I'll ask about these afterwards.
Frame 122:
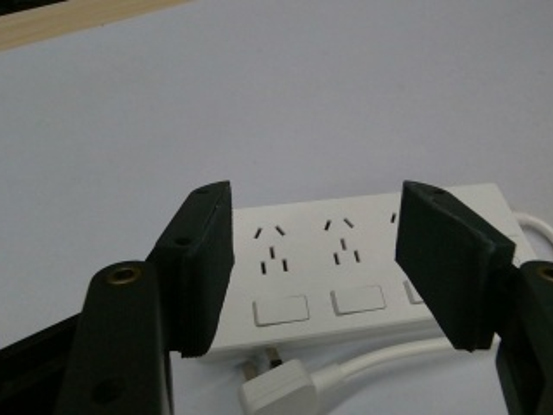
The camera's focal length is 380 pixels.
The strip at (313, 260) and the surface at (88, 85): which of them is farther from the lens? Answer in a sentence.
Between the strip at (313, 260) and the surface at (88, 85), the object deeper in the scene is the surface at (88, 85).
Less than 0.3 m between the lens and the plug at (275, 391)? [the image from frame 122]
Yes
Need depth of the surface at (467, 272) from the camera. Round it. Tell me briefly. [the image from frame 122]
The depth of the surface at (467, 272) is 0.08 m.
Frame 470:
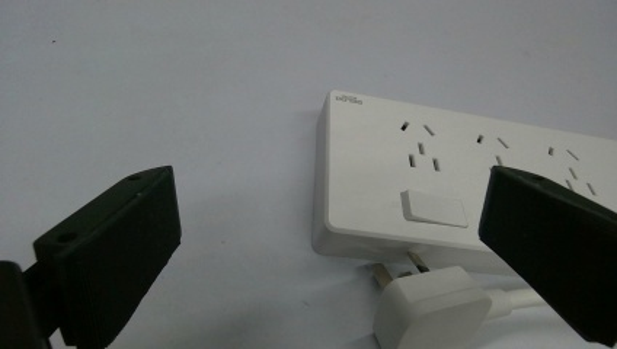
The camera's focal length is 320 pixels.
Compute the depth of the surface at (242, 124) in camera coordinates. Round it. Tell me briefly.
The surface at (242, 124) sits 0.19 m from the camera.
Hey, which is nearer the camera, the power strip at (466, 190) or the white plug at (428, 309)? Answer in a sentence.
Out of the power strip at (466, 190) and the white plug at (428, 309), closest to the camera is the white plug.
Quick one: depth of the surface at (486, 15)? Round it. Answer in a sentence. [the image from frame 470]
In camera coordinates, the surface at (486, 15) has a depth of 0.32 m.
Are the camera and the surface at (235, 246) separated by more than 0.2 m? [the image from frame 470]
No
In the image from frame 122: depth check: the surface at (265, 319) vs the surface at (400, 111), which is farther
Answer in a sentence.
Of the surface at (265, 319) and the surface at (400, 111), the more remote from the camera is the surface at (400, 111).
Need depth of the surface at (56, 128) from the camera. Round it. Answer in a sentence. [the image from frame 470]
The image puts the surface at (56, 128) at a depth of 0.16 m.
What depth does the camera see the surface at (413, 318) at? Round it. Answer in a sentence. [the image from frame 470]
Seen from the camera, the surface at (413, 318) lies at a depth of 0.10 m.
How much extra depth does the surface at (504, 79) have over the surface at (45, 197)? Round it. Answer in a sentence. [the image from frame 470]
Relative to the surface at (45, 197), the surface at (504, 79) is further back by 0.11 m.
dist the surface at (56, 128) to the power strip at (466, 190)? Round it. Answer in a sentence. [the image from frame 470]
Taking depth into account, the surface at (56, 128) and the power strip at (466, 190) are 0.21 m apart.
